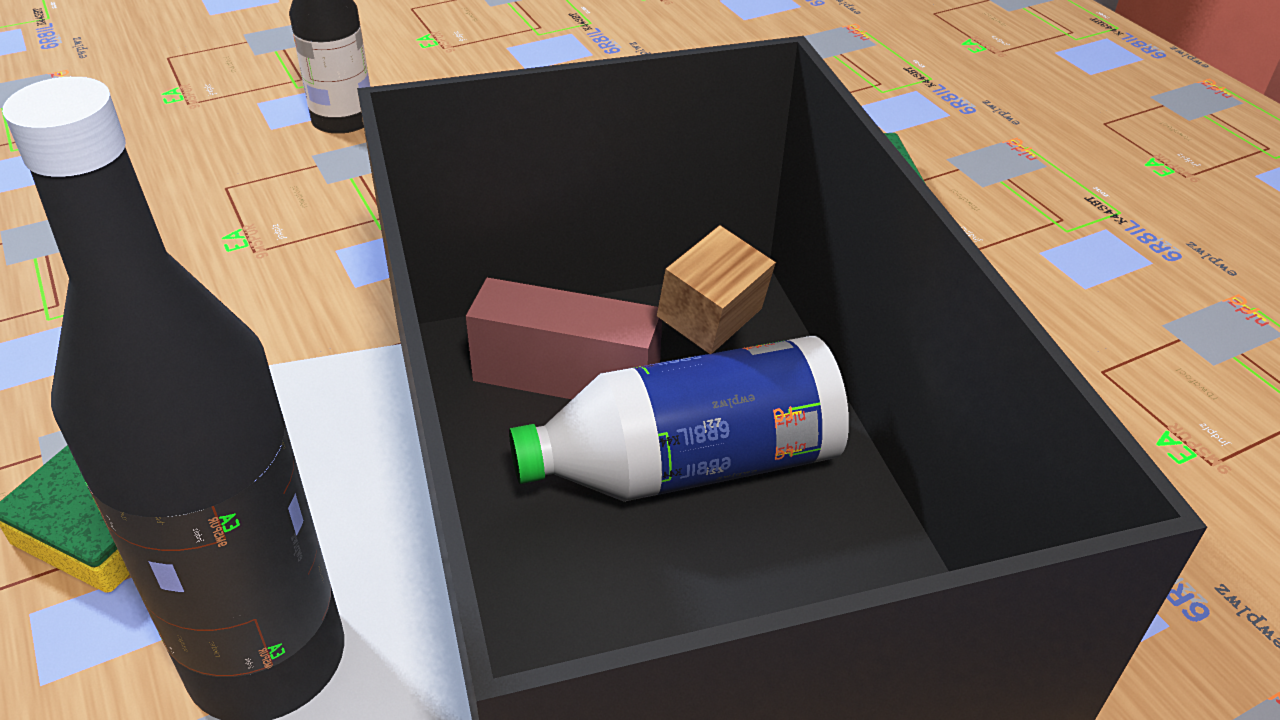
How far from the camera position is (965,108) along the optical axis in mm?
935

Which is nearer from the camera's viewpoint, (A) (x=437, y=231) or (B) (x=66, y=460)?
(B) (x=66, y=460)

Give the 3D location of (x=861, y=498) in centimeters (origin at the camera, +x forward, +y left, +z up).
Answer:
(61.8, -12.3, -7.7)

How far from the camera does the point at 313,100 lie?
2.858 feet

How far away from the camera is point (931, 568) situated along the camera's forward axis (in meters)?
0.584

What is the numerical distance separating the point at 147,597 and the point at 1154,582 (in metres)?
0.395

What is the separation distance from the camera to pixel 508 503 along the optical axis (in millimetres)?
610

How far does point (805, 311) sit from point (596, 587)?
244mm

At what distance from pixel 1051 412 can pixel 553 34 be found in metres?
0.684

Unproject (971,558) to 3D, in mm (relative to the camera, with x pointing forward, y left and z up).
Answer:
(556, -165, -99)

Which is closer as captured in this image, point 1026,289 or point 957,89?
point 1026,289

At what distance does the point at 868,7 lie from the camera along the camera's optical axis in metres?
1.070

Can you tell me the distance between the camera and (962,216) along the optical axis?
0.821 meters

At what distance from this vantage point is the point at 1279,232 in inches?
32.06

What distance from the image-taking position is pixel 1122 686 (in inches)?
21.20

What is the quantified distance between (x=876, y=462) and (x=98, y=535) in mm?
414

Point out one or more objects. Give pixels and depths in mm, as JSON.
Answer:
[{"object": "bottle", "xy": [176, 427], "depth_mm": 389}]

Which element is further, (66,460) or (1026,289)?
(1026,289)
